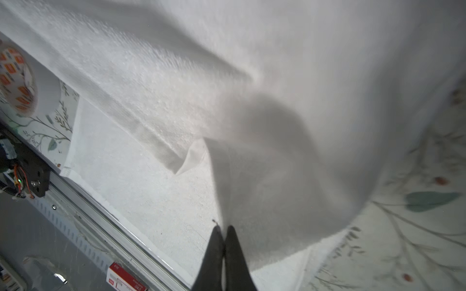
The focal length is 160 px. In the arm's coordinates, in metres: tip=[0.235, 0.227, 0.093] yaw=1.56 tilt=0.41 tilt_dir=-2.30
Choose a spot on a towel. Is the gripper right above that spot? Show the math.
Towel: pixel (300, 91)
Where the gripper would land: (248, 175)
Offset right in the picture ≈ 0.042 m
Offset up in the picture ≈ 0.079 m
Picture right, in the arm's axes = (cos(yaw), sin(yaw)) = (cos(1.56), sin(1.56)) = (0.011, 1.000)
Picture up, in the arm's axes = (-sin(yaw), cos(yaw)) = (-1.000, 0.011)
Move = offset right × picture right + offset up × picture up = 0.042 × (0.011, 1.000) + 0.079 × (-1.000, 0.011) = (-0.079, 0.043) m
New position = tip + move = (0.235, 0.227) + (-0.079, 0.043) = (0.156, 0.270) m
Length of the move = √((-0.079)² + 0.043²) = 0.090 m
Lined up (within 0.02 m)? 0.090 ≥ 0.02, so no
